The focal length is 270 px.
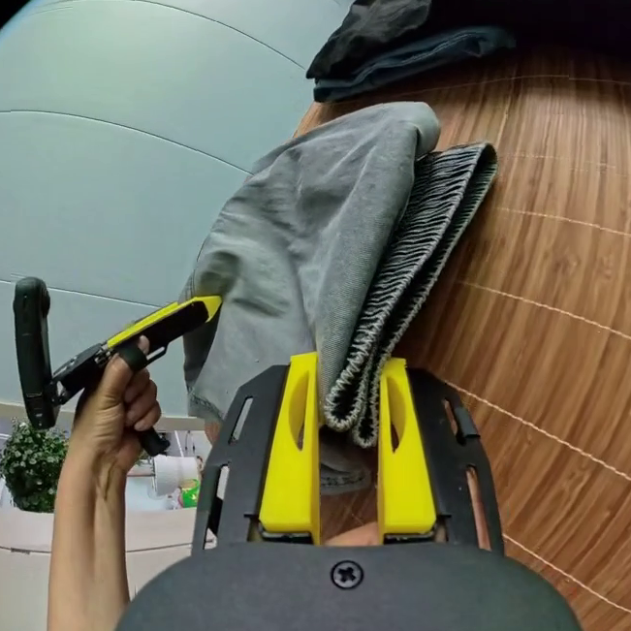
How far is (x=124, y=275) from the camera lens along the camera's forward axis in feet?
2.59

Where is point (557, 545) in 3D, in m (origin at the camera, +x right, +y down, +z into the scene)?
(0.099, 0.089, 0.052)

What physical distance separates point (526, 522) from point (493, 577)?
0.243 ft

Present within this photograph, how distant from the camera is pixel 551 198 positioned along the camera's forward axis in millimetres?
99

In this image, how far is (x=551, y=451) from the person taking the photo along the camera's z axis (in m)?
0.07

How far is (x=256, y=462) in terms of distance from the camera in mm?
69

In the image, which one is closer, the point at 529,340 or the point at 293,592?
the point at 293,592

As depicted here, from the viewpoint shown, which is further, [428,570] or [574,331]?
[574,331]

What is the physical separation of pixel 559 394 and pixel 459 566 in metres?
0.09

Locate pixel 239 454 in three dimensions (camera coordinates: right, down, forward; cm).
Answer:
(-2.4, 4.0, 7.2)

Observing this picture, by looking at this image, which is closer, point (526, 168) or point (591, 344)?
point (591, 344)

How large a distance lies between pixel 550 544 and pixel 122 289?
106.5 centimetres

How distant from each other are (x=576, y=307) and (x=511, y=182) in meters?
0.08

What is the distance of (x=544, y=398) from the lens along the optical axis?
8.2cm

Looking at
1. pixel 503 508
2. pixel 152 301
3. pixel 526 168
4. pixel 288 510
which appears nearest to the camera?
pixel 288 510

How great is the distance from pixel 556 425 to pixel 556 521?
0.04 meters

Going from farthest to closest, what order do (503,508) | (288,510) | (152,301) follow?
(152,301), (503,508), (288,510)

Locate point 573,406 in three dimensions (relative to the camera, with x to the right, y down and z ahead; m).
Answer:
(0.102, 0.031, 0.071)

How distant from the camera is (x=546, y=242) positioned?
9.8cm

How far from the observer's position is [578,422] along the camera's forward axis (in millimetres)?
68

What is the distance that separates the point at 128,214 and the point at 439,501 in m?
1.02

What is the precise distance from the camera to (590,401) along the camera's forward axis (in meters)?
0.07

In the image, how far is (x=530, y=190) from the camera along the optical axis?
0.355 feet
